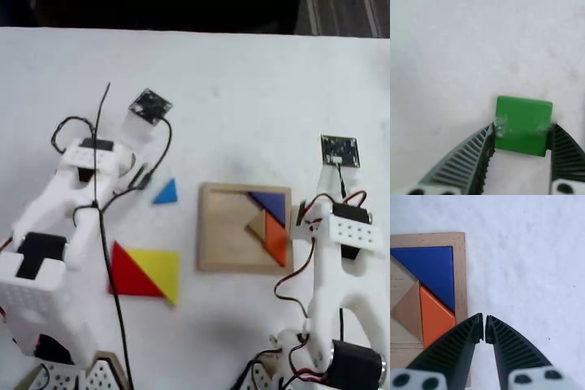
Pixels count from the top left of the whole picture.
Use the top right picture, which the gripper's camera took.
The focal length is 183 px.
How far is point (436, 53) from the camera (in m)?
0.132
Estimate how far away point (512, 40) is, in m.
0.123
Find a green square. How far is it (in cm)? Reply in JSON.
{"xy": [524, 120], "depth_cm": 11.3}
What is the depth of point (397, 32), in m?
0.136
